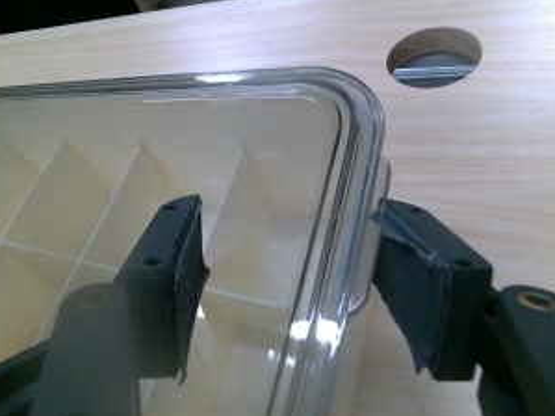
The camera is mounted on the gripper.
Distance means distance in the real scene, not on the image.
The spot at (550, 327) and the spot at (459, 210) are 0.12 metres apart.
The distance from the camera to the spot at (550, 327) comes out to 0.07 metres.
When the spot at (489, 201) and the spot at (353, 12) are compared by camera distance, the farther is the spot at (353, 12).
For the spot at (166, 405) versus the spot at (260, 12), the deeper object is the spot at (260, 12).
The distance from the camera to the spot at (459, 210) comes out to 0.18 metres.
From where the picture was taken, the spot at (130, 242) is about 0.18 metres away.
The real-world distance between the spot at (130, 242) and the spot at (166, 405) is approximately 0.08 metres.
